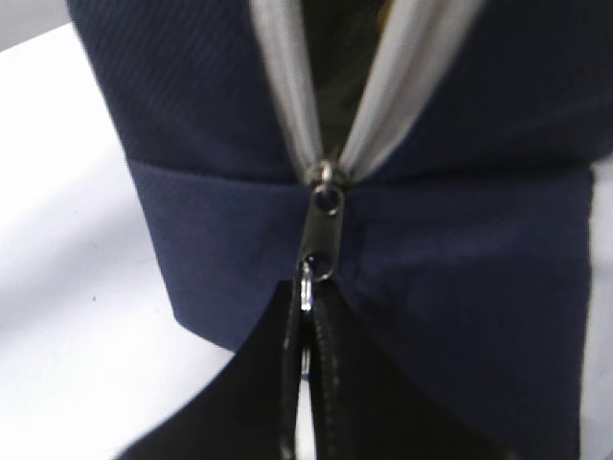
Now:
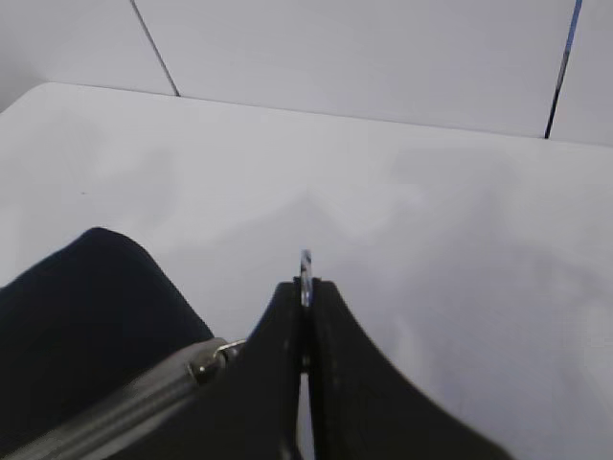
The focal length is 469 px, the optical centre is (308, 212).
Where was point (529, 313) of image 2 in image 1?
out of view
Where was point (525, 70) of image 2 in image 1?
out of view
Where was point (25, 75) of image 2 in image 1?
out of view
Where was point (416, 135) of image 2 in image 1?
out of view
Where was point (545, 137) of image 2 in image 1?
out of view
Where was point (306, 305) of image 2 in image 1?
on the gripper
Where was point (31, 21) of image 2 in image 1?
out of view
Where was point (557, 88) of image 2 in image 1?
out of view
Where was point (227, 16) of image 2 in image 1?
out of view
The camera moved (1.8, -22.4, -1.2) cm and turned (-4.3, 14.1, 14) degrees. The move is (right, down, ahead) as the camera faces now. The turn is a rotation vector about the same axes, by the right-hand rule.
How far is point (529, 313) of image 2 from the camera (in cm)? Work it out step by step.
Match in image 1: out of view, so can't triangulate
Depth ≈ 31.3 cm
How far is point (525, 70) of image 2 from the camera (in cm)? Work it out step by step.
Match in image 1: out of view, so can't triangulate
Depth ≈ 35.6 cm
